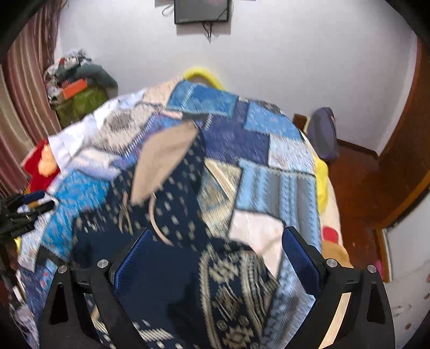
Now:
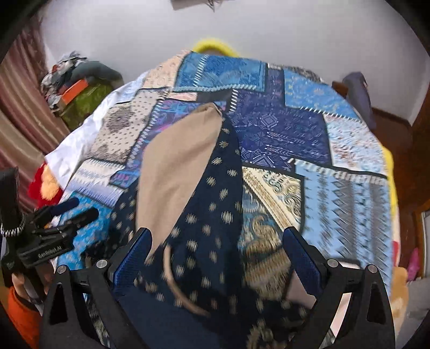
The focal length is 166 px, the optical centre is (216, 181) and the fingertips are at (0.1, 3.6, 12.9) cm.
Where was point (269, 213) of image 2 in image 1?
[218, 183]
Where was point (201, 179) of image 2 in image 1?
[177, 163]
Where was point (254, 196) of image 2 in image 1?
[210, 173]
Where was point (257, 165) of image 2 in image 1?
[214, 158]
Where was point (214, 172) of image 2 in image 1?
[186, 160]
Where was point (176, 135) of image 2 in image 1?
[163, 140]
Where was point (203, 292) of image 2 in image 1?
[173, 228]
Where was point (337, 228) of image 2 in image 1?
[264, 197]
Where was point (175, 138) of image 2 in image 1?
[162, 141]
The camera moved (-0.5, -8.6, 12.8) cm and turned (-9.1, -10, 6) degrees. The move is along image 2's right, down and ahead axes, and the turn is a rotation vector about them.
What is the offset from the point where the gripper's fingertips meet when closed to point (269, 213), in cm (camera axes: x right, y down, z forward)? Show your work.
Match in image 1: (218, 183)
Lens distortion: small
Without the rotation = (218, 183) rotated by (9.1, 10, -6) degrees = (246, 154)
Shift in y = 154 - 213 = -59 px
Pixels from centre = 154 - 181 = -27 px
Depth = (focal length · move down - pixels from centre · move ahead) / shift = (166 · (-8.6) - (-27) · 12.8) / (-59) = (-1427.6 - (-345.6)) / (-59) = -1082 / (-59) = 18.3 cm
Right of the camera ≈ 6.2 cm
Down from the camera ≈ 3.8 cm
From the fingertips = (right, down, depth) - fingertips = (6.2, 3.8, 18.3) - (0.1, 3.6, 12.9) = (6.1, 0.2, 5.4) cm
Would the fingertips close on that exact spot? no
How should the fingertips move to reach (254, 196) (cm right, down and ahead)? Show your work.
Match in image 1: (210, 173)
Lens distortion: small
Without the rotation = (210, 173) rotated by (9.1, 10, -6) degrees = (237, 145)
Shift in y = 145 - 196 = -51 px
Pixels from centre = 145 - 181 = -36 px
Depth = (focal length · move down - pixels from centre · move ahead) / shift = (166 · (-8.6) - (-36) · 12.8) / (-51) = (-1427.6 - (-460.8)) / (-51) = -966.8 / (-51) = 19.0 cm
Right of the camera = (x - centre x) · depth / focal length = (254 - 216) · 19.0 / 166 = 4.3 cm
Down from the camera = (y - centre y) · depth / focal length = (196 - 181) · 19.0 / 166 = 1.7 cm
From the fingertips = (right, down, depth) - fingertips = (4.3, 1.7, 19.0) - (0.1, 3.6, 12.9) = (4.2, -1.9, 6.1) cm
Would the fingertips close on that exact spot? no
